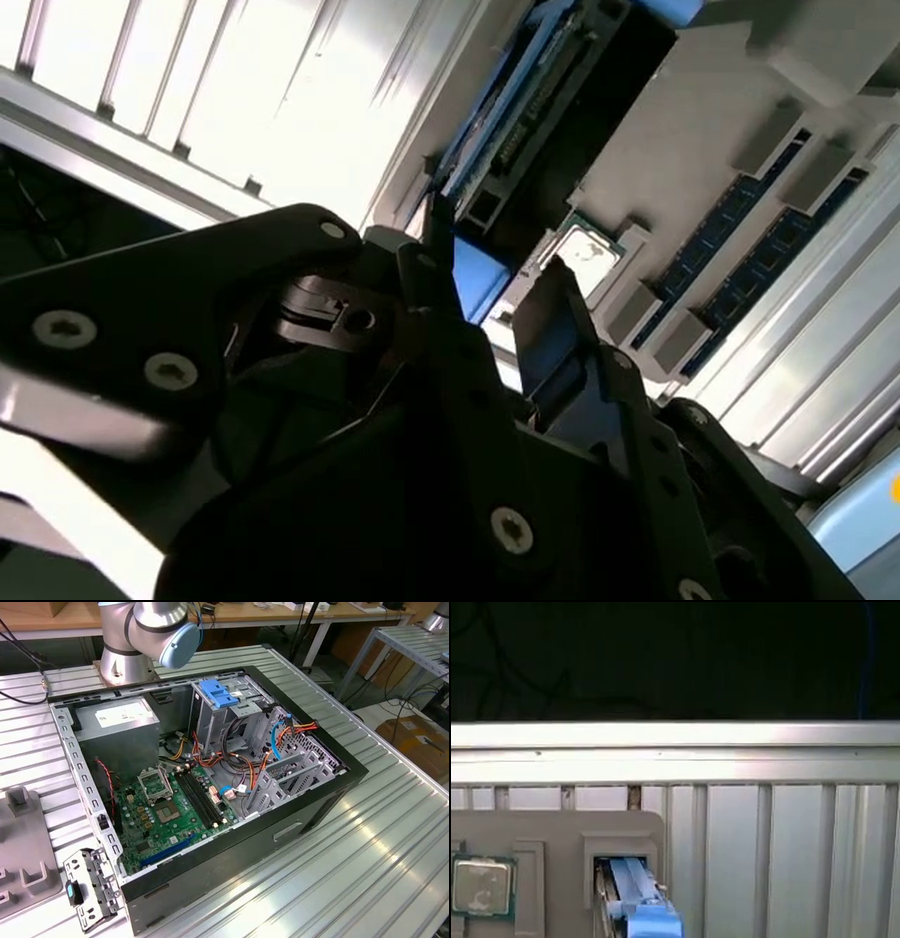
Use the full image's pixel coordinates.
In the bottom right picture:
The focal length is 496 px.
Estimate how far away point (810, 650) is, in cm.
109.5
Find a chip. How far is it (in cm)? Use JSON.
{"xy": [484, 886], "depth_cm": 28.5}
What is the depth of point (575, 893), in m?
0.30
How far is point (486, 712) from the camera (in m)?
1.09
